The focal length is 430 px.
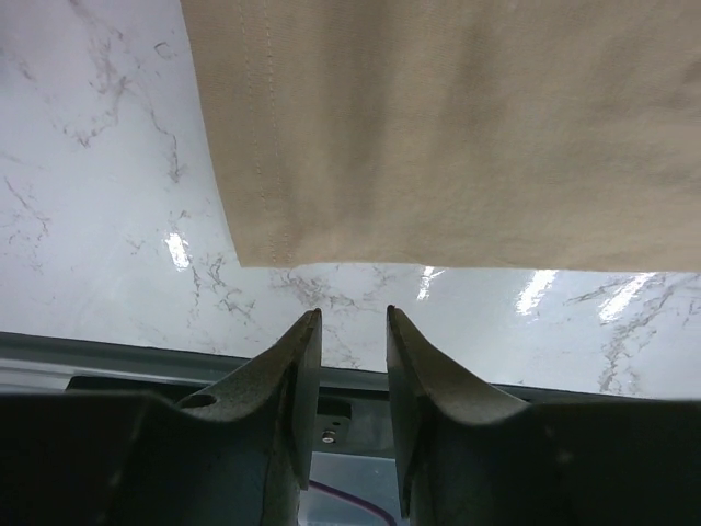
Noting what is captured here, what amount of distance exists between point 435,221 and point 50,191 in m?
0.152

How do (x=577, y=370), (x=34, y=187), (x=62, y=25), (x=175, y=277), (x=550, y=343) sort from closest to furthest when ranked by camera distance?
(x=62, y=25), (x=34, y=187), (x=175, y=277), (x=550, y=343), (x=577, y=370)

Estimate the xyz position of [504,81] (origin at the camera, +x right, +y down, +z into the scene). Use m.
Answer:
(0.043, -0.053, 0.123)

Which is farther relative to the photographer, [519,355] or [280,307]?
[519,355]

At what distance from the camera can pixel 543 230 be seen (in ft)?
0.546

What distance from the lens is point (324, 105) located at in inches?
5.20

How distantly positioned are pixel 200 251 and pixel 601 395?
26.1 cm

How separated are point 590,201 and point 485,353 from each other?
0.384 feet

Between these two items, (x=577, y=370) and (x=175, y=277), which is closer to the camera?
(x=175, y=277)

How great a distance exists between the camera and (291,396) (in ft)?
0.287

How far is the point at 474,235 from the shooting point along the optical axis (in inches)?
6.71

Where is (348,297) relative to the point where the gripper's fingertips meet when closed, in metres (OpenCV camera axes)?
(-0.002, -0.003, 0.062)

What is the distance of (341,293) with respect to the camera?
208mm

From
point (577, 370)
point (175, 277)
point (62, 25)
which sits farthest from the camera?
point (577, 370)

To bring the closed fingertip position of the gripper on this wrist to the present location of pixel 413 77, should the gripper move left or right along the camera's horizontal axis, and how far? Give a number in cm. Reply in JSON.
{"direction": "right", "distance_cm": 1.8}

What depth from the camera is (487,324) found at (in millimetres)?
222

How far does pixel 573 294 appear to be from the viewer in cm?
19.9

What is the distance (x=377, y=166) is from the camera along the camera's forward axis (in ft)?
0.486

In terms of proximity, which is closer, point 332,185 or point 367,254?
point 332,185

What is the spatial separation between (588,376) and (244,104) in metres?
0.247

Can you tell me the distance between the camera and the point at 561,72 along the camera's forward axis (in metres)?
0.120

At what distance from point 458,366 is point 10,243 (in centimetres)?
20.8

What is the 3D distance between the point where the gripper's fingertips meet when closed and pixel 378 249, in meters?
0.042

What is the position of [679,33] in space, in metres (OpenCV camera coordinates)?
(0.084, -0.060, 0.111)

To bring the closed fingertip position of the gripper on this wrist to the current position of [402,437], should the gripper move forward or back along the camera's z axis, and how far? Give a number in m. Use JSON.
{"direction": "back", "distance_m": 0.042}

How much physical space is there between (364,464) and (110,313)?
270 mm

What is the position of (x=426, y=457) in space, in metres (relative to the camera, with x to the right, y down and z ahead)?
(0.012, 0.032, 0.071)
